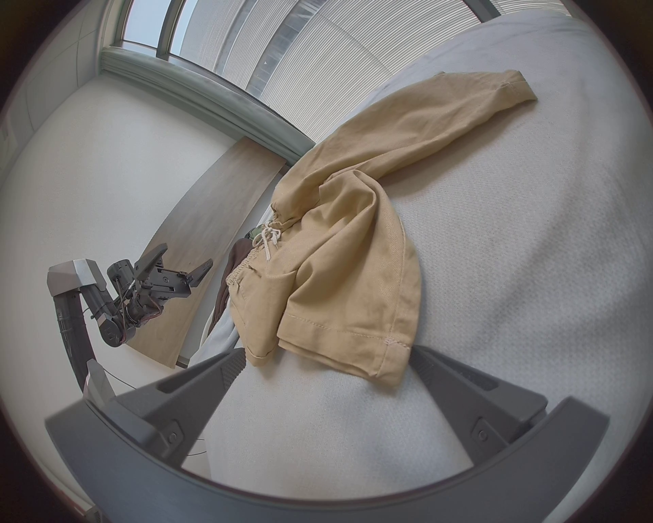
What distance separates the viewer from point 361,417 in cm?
7.1

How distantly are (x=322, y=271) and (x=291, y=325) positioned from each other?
0.048 meters

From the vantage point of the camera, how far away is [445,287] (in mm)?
74

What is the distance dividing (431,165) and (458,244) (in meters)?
0.078

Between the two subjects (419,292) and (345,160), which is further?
(345,160)

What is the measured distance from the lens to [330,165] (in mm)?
205

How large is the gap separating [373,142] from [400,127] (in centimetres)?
3.6

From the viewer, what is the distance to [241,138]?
3.496 feet

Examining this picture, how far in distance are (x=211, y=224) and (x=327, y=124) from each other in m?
0.979

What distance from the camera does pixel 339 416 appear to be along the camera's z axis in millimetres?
80

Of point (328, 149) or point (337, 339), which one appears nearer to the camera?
point (337, 339)

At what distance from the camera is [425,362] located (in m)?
0.062

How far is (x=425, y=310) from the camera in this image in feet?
0.253

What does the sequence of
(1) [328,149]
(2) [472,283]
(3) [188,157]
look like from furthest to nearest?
(3) [188,157] → (1) [328,149] → (2) [472,283]

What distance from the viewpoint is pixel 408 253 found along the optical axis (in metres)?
0.094

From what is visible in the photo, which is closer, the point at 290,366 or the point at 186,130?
the point at 290,366

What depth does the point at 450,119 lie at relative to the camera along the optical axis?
10.3cm

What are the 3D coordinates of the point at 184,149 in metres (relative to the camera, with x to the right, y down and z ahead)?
(-0.971, -0.768, 0.874)

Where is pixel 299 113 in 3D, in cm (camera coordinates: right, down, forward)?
(-18.9, -103.1, 99.1)

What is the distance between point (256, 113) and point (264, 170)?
0.398 meters

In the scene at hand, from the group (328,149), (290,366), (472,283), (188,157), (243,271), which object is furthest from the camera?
(188,157)

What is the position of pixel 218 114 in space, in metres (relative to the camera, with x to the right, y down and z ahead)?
(-0.766, -1.052, 0.897)

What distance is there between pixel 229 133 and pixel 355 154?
4.814 ft
